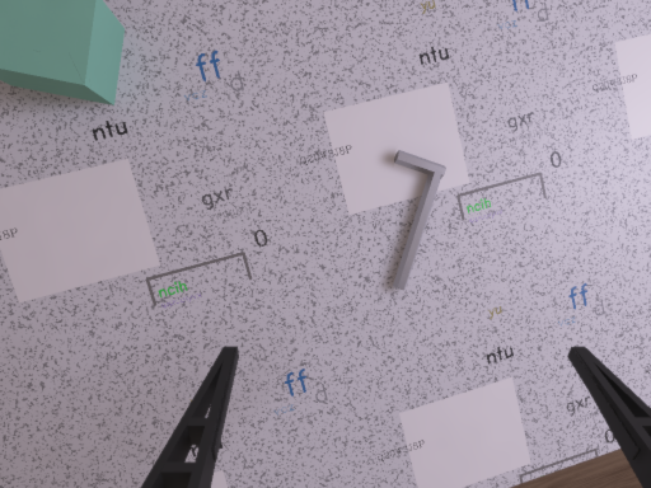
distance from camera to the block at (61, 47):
17cm
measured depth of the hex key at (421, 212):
22cm
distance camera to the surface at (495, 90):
22cm
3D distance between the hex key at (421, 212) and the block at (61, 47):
16cm
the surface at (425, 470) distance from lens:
24cm
